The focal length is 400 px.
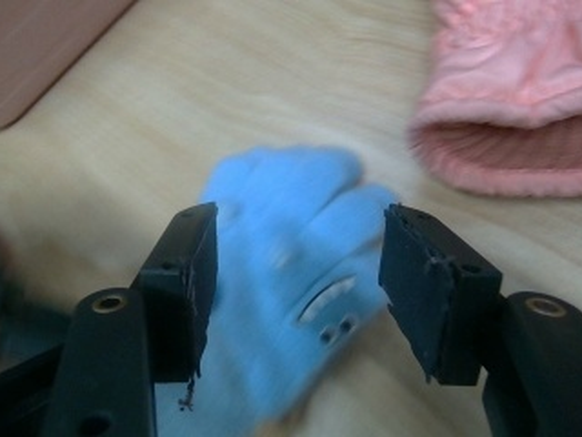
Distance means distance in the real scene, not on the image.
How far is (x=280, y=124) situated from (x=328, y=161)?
0.04 metres

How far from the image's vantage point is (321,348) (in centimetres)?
13.5

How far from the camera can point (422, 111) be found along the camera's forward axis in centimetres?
12.9

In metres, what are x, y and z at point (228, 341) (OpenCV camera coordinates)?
(-0.023, 0.044, 0.140)

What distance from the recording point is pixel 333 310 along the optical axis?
0.451ft

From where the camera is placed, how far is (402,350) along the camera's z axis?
0.451 feet

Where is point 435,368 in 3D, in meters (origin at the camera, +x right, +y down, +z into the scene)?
(0.028, 0.030, 0.080)

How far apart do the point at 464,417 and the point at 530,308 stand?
73mm

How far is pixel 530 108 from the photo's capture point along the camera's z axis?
11.7cm

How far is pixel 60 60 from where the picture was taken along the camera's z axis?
25.1 cm

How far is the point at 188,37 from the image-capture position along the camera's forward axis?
237 mm

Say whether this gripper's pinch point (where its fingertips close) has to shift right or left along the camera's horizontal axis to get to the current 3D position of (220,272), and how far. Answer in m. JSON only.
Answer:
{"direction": "left", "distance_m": 0.026}

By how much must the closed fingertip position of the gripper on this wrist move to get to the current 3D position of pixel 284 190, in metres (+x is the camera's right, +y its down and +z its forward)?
(-0.003, -0.018, 0.048)

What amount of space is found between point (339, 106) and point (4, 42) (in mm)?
201

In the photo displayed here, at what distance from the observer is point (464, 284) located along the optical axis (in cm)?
7.3

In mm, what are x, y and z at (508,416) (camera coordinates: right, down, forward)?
(35, 32, 65)

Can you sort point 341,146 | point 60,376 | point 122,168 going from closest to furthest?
point 60,376
point 341,146
point 122,168

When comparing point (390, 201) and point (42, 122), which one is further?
point (42, 122)

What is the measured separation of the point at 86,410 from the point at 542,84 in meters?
0.13

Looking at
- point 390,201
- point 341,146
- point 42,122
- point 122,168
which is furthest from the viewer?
point 42,122

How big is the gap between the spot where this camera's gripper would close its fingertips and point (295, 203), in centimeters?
4.6

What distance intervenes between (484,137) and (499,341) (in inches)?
3.28

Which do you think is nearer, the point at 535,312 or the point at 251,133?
the point at 535,312

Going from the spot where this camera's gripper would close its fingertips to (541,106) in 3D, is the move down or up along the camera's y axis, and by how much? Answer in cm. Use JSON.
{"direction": "up", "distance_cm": 3.8}

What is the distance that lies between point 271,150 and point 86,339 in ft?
0.43

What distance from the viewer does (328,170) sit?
0.531ft

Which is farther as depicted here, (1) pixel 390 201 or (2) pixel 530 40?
(1) pixel 390 201
